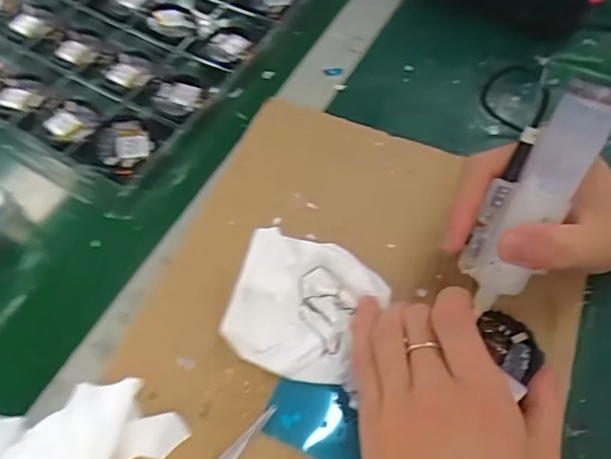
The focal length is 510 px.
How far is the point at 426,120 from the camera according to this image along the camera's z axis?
43.5cm

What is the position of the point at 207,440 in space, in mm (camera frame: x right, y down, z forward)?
(-55, 118, 274)

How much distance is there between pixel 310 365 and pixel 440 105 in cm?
25.8

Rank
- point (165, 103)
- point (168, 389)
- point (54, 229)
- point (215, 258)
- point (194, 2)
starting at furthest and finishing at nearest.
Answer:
point (194, 2), point (165, 103), point (54, 229), point (215, 258), point (168, 389)

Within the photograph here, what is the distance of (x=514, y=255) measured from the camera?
10.30 inches

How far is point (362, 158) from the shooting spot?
1.224 feet

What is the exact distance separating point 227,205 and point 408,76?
0.199 m

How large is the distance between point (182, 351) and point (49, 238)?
156 millimetres

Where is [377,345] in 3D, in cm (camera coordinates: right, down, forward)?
(3.7, 6.1, 26.9)

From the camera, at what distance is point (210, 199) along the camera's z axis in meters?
0.350

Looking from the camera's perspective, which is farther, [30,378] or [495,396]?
[30,378]

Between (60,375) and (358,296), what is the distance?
0.186 meters

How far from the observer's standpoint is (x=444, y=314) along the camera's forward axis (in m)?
0.263

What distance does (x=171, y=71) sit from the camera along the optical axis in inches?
17.12

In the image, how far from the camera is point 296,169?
363 mm

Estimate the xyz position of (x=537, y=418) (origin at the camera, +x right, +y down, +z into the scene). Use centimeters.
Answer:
(12.0, 9.9, 27.3)

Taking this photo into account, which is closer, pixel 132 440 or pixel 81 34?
pixel 132 440

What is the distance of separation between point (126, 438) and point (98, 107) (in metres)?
0.268

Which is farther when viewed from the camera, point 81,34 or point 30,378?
point 81,34

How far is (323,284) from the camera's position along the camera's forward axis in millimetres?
308

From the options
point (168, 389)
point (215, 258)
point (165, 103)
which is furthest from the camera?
point (165, 103)

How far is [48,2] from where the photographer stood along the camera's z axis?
0.466 m

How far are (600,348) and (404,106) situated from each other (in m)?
0.228
